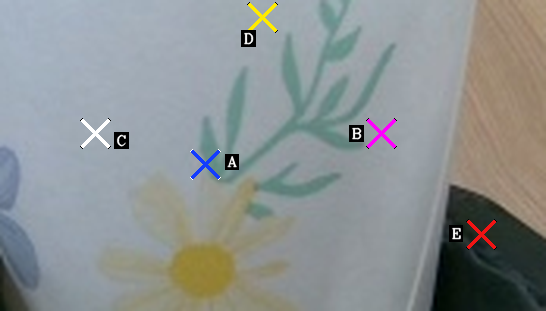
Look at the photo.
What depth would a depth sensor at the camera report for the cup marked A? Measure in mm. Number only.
66
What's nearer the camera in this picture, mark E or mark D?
mark D
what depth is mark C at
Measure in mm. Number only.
65
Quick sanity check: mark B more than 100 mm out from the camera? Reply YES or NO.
NO
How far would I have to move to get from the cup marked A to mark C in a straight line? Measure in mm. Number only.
11
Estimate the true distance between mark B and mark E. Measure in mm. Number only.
25
